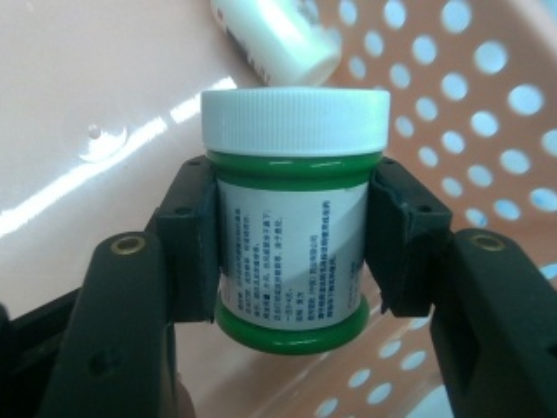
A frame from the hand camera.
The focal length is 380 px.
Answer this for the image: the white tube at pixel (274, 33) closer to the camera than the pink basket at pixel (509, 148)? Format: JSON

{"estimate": false}

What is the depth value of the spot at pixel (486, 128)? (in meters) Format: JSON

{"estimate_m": 0.120}

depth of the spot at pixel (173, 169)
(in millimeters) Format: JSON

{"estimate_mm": 154}

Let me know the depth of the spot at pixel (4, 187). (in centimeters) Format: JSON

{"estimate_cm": 14.2}

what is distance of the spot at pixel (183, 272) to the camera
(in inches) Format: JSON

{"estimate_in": 3.1}

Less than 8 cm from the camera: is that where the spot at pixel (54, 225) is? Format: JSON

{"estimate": false}

